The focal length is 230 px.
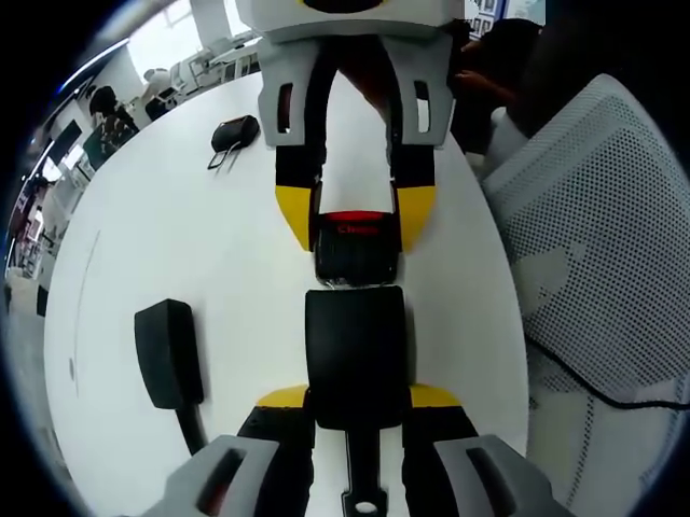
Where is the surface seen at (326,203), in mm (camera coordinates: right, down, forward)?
(-24, -55, 168)

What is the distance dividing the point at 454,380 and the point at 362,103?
0.308m

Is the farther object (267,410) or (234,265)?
(234,265)

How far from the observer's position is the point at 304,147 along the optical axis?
101mm

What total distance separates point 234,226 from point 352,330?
5.26 inches

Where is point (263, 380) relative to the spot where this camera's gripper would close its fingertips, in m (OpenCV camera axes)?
(-0.062, 0.007, 0.007)

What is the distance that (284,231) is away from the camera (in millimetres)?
160

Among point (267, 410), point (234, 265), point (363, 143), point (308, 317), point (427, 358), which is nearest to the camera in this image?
point (267, 410)

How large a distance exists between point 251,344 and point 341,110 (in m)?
0.267

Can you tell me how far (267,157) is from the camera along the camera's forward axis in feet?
0.637

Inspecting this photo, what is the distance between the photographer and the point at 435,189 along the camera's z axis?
11.1cm

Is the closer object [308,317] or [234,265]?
[308,317]

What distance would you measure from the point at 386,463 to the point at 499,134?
13.98 inches

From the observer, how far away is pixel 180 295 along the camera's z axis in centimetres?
14.3

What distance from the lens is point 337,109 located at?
227 mm

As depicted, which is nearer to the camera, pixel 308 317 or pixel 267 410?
pixel 267 410

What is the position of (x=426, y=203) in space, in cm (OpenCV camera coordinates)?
(3.7, -3.9, 11.6)

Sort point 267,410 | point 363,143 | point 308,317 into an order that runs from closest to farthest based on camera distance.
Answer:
1. point 267,410
2. point 308,317
3. point 363,143

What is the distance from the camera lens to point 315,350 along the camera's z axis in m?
0.097

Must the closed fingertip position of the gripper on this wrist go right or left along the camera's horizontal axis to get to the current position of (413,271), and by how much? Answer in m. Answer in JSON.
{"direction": "right", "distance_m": 0.033}

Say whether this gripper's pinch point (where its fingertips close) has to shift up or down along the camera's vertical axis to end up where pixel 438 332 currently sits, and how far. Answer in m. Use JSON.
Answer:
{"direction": "up", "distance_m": 0.023}

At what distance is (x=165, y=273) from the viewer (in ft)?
0.496

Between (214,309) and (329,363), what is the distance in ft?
0.333

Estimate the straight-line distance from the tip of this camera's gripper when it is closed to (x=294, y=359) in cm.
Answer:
4.4

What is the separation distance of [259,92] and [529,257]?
45.9 cm

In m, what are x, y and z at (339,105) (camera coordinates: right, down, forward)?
(-0.024, -0.216, 0.232)

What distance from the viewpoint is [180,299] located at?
0.465ft
